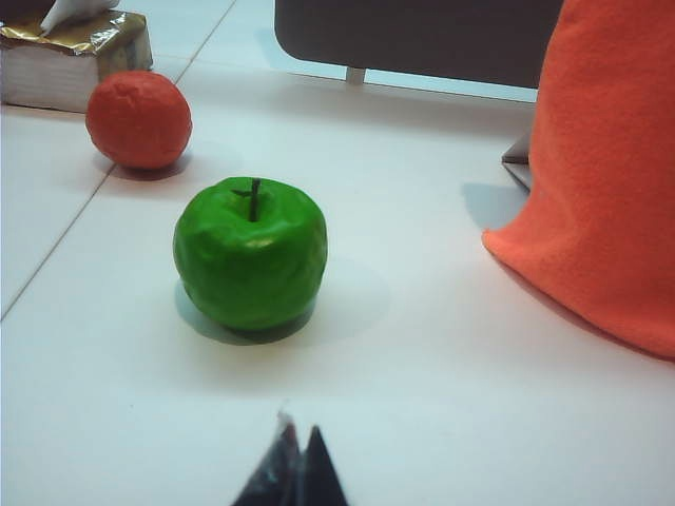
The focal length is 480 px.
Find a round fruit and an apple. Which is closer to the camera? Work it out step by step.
Round fruit: pixel (138, 119), depth ≈ 34.1 cm
Apple: pixel (250, 256), depth ≈ 22.3 cm
Compare the depths: 22.3 < 34.1
Answer: apple
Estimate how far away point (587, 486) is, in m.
0.22
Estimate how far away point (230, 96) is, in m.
0.52
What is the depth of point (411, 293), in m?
0.31
